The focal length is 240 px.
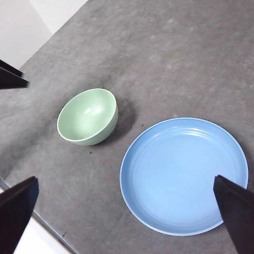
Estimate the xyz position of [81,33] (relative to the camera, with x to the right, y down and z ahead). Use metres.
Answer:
(-0.152, -0.312, 0.794)

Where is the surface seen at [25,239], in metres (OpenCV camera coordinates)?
(-0.184, 0.203, 0.434)

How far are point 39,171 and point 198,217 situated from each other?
33.8 centimetres

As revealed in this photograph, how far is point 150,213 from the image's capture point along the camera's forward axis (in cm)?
37.3

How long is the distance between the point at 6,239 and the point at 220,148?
1.188 feet

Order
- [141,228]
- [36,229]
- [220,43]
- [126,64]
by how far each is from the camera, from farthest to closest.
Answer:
1. [126,64]
2. [220,43]
3. [36,229]
4. [141,228]

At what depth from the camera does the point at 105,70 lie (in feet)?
2.079

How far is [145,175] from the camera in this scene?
0.413 meters

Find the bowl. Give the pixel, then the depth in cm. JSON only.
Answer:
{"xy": [87, 116], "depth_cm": 55.4}

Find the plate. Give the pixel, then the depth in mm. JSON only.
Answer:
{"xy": [184, 175], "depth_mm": 392}

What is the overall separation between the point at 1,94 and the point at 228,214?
789mm

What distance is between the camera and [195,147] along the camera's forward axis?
0.412 meters

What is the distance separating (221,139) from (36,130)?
0.430 m

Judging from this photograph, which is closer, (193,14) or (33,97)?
(193,14)

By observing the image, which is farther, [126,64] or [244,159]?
[126,64]

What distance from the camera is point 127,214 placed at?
0.392 m

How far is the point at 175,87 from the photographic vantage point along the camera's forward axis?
1.674 feet

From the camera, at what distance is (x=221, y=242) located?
1.070ft

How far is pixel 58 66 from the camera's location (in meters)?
0.726
